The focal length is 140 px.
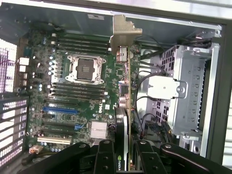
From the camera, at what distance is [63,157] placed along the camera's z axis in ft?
0.280

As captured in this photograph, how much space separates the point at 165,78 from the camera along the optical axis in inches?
12.33

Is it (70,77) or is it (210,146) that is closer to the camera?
(210,146)

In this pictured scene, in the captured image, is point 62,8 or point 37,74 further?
point 37,74

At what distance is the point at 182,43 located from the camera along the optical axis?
0.329 m

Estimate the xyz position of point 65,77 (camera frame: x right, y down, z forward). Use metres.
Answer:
(-0.137, -0.031, 0.385)

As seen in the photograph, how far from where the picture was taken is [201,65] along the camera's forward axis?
0.315 metres

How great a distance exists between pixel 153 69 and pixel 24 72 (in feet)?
1.133

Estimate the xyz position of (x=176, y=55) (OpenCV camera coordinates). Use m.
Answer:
(0.136, -0.074, 0.314)

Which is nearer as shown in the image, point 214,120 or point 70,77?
point 214,120

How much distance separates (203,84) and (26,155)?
471 millimetres

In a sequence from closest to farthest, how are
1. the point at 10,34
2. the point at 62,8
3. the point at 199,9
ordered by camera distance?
1. the point at 62,8
2. the point at 10,34
3. the point at 199,9

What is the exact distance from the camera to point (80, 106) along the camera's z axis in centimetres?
38.9

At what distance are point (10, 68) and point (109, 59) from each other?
23.8 cm

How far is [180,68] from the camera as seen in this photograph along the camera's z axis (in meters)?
0.315

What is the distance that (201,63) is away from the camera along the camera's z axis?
0.314 meters

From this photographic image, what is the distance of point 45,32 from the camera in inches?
14.94

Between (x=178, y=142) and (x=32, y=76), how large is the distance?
39.9cm

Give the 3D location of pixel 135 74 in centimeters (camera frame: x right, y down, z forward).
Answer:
(5.5, -3.9, 39.3)

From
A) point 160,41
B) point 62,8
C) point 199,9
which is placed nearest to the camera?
point 62,8

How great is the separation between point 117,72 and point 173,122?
0.613 feet

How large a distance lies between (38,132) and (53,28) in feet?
0.918

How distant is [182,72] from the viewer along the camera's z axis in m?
0.314
